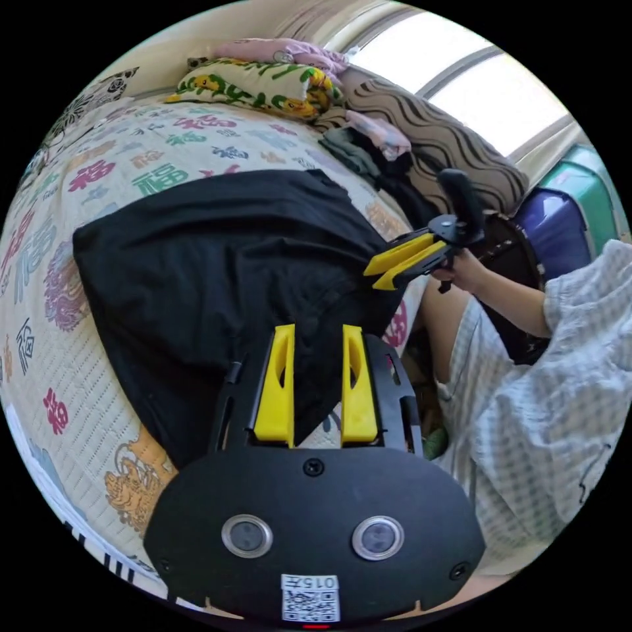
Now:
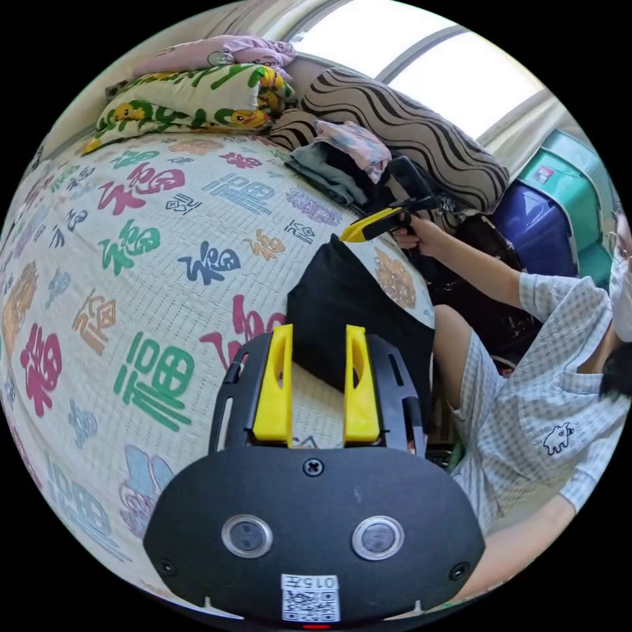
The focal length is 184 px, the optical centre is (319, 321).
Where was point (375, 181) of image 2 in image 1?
[388, 159]
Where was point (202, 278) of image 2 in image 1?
[220, 155]
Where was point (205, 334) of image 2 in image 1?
[205, 170]
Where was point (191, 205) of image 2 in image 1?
[234, 134]
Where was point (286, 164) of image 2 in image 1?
[318, 141]
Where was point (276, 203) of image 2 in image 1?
[294, 149]
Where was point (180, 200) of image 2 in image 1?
[228, 132]
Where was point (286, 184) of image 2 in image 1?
[310, 147]
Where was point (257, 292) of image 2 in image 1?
[249, 168]
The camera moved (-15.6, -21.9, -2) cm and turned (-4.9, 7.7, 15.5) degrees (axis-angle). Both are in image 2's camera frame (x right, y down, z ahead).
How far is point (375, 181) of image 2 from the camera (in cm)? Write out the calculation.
Match in image 1: (388, 159)
Lens distortion: too large to triangulate
Depth ≈ 45.0 cm
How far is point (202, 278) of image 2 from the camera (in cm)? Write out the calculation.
Match in image 1: (220, 155)
Lens distortion: too large to triangulate
Depth ≈ 19.7 cm
